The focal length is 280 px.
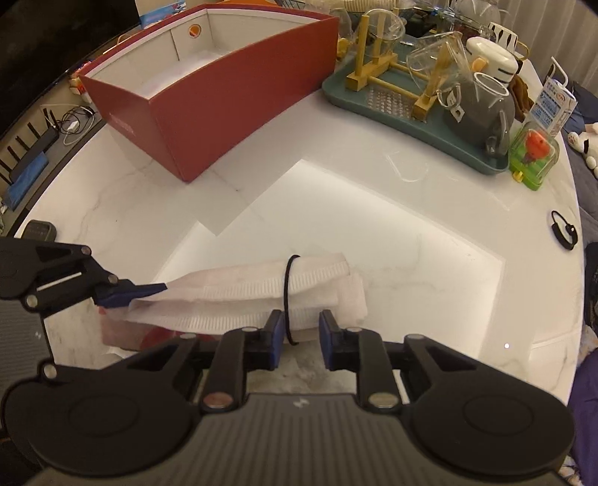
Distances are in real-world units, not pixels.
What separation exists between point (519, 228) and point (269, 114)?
322mm

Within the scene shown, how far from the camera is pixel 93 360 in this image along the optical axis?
18.9 centimetres

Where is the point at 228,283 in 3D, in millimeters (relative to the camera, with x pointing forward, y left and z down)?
(176, 48, 17)

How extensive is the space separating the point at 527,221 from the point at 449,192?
11.7 centimetres

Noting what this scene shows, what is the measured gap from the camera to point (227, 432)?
4.7 centimetres

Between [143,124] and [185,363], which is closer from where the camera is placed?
[185,363]

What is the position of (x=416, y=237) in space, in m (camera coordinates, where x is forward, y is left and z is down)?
(0.241, -0.105, -0.018)

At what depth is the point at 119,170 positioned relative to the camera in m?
0.282

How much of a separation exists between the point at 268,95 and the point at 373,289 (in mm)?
234

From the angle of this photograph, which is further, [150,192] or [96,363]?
[150,192]

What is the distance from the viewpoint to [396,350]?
0.304 feet

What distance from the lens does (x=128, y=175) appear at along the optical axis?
27.8 centimetres

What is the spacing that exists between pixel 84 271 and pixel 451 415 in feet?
0.666

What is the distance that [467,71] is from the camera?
22.2cm

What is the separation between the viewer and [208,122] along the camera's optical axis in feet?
0.766

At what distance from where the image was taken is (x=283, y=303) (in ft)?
0.523
